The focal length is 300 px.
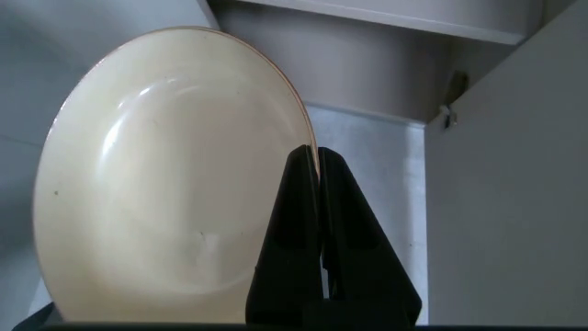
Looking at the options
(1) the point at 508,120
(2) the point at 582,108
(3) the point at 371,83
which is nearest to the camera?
(2) the point at 582,108

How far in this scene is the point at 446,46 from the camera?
1.990 ft

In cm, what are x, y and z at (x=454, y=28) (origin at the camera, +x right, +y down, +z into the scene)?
(18.9, -15.7, 34.4)

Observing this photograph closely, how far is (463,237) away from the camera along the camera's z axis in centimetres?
44.4

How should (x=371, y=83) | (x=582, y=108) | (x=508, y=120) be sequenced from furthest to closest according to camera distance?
(x=371, y=83), (x=508, y=120), (x=582, y=108)

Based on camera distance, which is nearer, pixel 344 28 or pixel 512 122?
pixel 512 122

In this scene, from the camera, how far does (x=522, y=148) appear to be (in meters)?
0.324

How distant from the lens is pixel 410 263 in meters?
0.669

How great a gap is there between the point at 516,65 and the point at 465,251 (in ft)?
0.857

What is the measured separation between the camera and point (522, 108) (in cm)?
32.6

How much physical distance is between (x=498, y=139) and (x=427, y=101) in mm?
266

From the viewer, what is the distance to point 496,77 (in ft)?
1.235

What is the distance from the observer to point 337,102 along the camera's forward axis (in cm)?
63.3

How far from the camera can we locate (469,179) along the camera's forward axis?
0.435 meters

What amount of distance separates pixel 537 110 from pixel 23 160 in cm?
87.9

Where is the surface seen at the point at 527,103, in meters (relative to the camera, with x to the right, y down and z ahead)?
(0.255, -0.066, 0.318)

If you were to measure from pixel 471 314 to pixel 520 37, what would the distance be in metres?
0.364

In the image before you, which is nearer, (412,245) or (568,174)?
(568,174)

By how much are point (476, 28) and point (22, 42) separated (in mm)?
764

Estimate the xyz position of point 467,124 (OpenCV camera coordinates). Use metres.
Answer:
(0.265, -0.060, 0.447)

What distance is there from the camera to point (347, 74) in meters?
0.636

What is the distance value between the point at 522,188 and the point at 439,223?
0.220 meters

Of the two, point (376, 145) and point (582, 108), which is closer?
point (582, 108)
